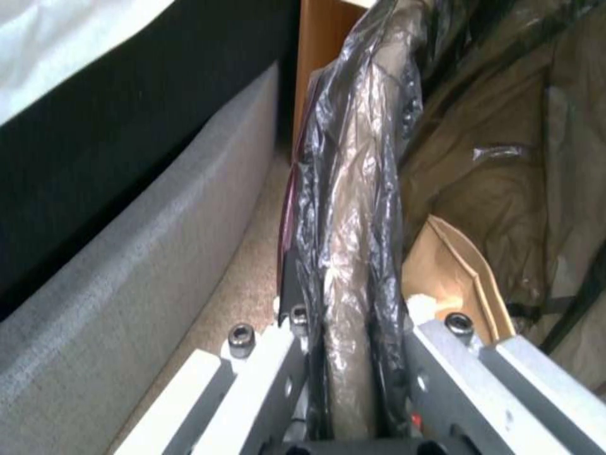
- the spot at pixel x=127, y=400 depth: 36.8 cm
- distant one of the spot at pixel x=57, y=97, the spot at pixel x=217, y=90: The spot at pixel x=217, y=90
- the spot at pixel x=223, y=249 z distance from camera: 49.9 cm
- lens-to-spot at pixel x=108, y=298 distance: 29.3 cm
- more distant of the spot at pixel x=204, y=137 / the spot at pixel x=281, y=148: The spot at pixel x=281, y=148
